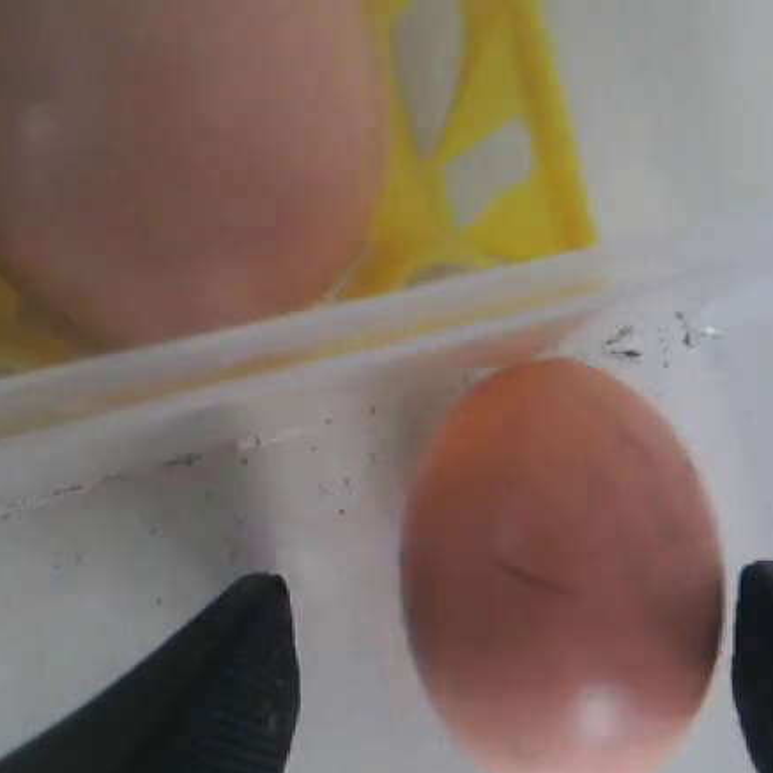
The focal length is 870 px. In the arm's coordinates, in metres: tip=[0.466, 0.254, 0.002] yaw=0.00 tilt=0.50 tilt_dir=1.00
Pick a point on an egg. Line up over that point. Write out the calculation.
Egg: at (559, 574)
Spot straight below the gripper: (511, 635)
Gap right in the picture ≈ -0.002 m
Gap up in the picture ≈ 0.012 m
Picture right, in the arm's axes = (cos(yaw), sin(yaw)) = (cos(0.00), sin(0.00)) = (1.000, 0.000)
Picture up, in the arm's axes = (-sin(yaw), cos(yaw)) = (0.000, 1.000)
Move = gap right · picture right + gap up · picture up = -0.002 · (1.000, 0.000) + 0.012 · (0.000, 1.000) = (-0.002, 0.012) m
Goal = tip + move = (0.466, 0.254) + (-0.002, 0.012) = (0.464, 0.266) m
Distance to move = √((-0.002)² + 0.012²) = 0.012 m
Lined up before moving (within 0.02 m)? 0.012 < 0.02, so yes
